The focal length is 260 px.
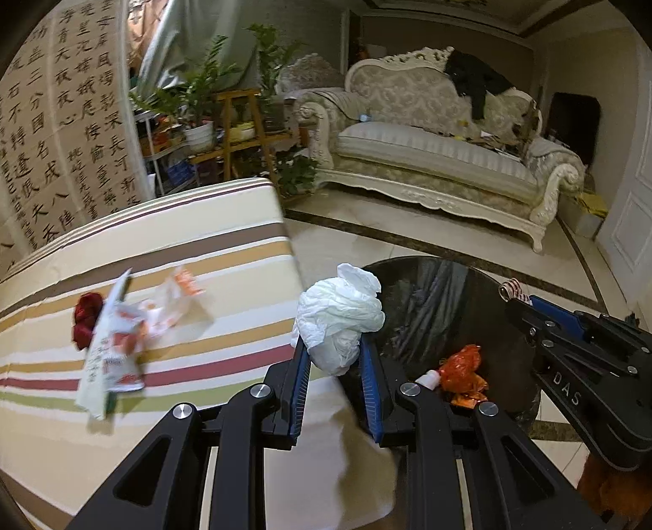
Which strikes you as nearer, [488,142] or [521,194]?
[521,194]

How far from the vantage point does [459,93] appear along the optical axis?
1419 mm

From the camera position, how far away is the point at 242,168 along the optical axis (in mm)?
1297

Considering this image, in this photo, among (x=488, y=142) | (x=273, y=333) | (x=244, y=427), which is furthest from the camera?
(x=488, y=142)

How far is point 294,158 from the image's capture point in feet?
4.833

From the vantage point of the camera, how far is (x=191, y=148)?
1.041 meters

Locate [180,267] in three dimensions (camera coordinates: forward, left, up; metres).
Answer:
(0.236, 0.148, -0.001)

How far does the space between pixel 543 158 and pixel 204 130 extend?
6.046 ft

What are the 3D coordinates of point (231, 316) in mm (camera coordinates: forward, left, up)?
(190, 73, -39)

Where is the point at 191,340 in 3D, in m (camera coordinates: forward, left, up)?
(0.171, 0.102, -0.056)

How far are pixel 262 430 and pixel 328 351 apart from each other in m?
0.047

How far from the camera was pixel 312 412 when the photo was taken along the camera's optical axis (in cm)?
13.4

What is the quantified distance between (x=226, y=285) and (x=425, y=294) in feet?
0.837

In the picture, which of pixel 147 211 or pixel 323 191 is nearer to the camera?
pixel 147 211

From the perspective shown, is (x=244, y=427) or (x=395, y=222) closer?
(x=244, y=427)

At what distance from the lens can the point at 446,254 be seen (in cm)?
124.6

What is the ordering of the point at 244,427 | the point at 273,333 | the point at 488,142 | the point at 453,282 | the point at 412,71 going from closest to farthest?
the point at 244,427
the point at 273,333
the point at 453,282
the point at 488,142
the point at 412,71

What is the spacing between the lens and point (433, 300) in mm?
331

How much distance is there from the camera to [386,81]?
5.320 ft

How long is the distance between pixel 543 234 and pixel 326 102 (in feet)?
5.122

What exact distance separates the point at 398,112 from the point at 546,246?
4.810ft

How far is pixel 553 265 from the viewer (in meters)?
1.174

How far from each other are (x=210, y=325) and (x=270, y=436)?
5.61 inches
